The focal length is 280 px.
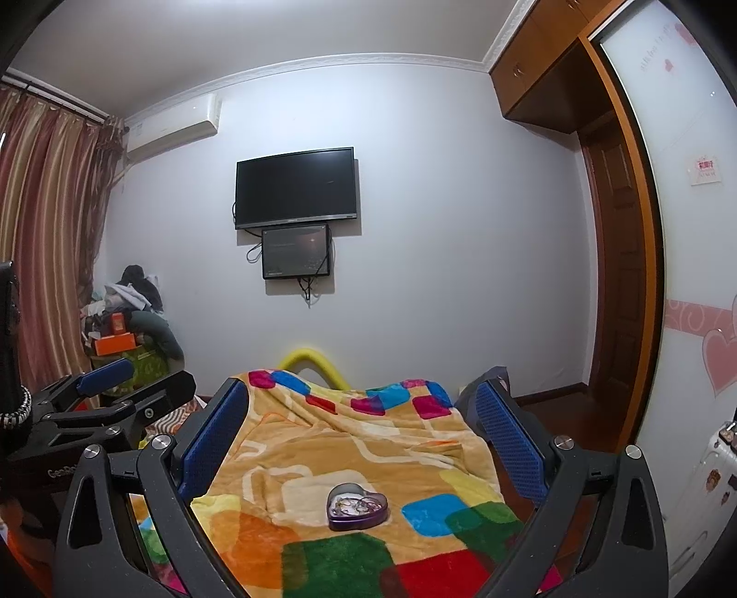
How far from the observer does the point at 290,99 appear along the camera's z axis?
1.528 metres

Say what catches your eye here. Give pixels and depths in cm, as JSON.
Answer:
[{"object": "TV", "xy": [295, 186], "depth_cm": 151.4}, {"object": "piled-up stand", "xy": [129, 331], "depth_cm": 131.9}]

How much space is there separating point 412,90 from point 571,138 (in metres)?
1.337

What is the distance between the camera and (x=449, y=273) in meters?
1.634

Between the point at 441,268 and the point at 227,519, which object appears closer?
the point at 227,519

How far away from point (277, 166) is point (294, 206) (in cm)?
28.9

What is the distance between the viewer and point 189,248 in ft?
5.376

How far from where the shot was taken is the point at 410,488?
43.5cm

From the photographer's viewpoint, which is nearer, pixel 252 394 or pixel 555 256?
pixel 252 394

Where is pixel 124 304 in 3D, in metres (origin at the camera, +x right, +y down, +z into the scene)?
(-1.507, -0.001, 1.370)

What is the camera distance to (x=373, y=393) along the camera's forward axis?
3.298 feet

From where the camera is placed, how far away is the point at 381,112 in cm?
153.5

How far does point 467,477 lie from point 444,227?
1.433 meters

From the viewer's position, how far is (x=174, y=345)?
1629 mm

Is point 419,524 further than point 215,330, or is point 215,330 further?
point 215,330

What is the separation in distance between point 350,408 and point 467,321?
3.410ft

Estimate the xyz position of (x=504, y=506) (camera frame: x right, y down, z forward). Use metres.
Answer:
(0.252, 0.351, 0.354)

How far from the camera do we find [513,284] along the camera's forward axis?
64.41 inches
